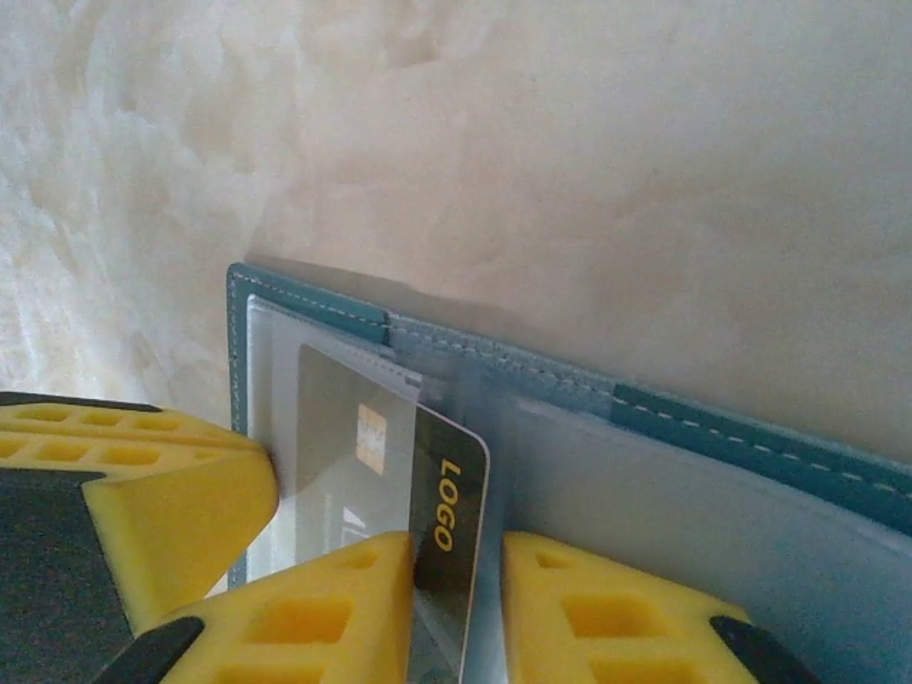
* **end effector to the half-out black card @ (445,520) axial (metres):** 0.006
